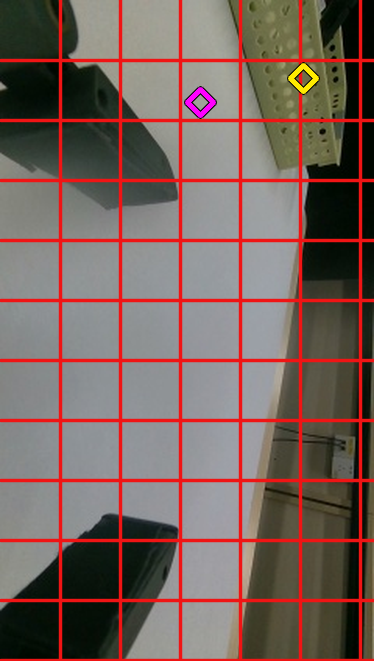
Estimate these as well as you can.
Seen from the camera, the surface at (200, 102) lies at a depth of 0.30 m.
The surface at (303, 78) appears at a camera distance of 0.39 m.
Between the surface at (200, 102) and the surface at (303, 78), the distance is 0.17 m.
